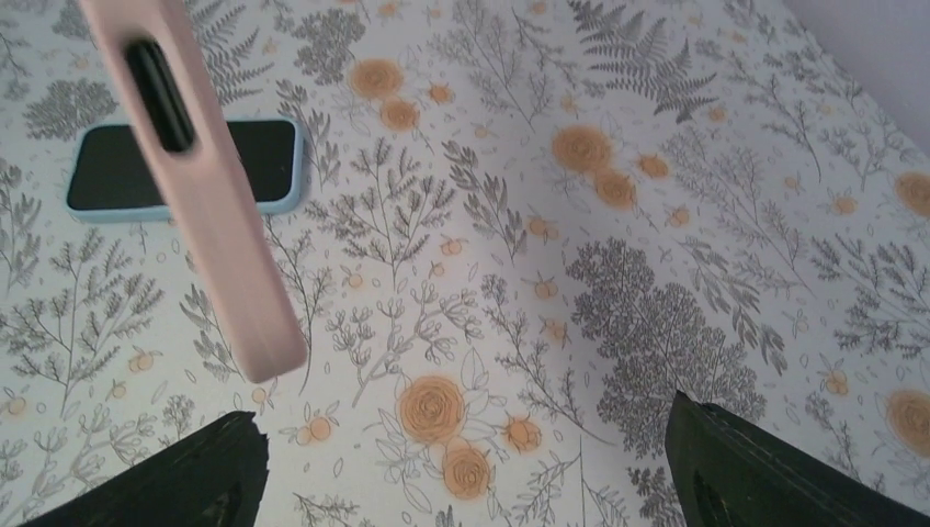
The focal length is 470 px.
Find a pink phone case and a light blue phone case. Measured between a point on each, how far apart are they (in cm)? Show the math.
Pink phone case: pixel (202, 180), depth ≈ 7.6 cm
Light blue phone case: pixel (124, 216), depth ≈ 31.1 cm
Offset across the image ≈ 18.6 cm
Depth offset = 31.1 - 7.6 = 23.5 cm
Total distance = √(offset across the image² + depth offset²) = √(18.6² + 23.5²) = 30.0 cm
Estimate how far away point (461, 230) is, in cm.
32.8
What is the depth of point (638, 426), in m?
0.28
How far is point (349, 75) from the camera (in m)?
0.38
